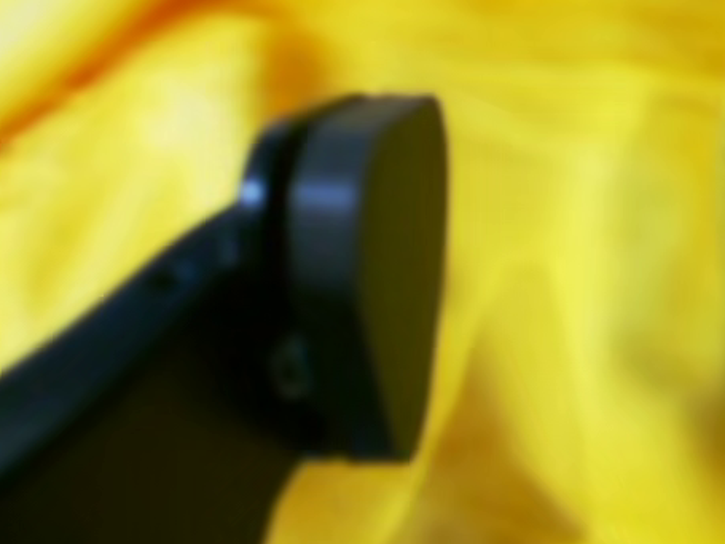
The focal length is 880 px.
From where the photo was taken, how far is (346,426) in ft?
0.32

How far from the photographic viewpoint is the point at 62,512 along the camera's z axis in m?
0.07

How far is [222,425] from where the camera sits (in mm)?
88

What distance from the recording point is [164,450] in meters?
0.08

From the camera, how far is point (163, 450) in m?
0.08
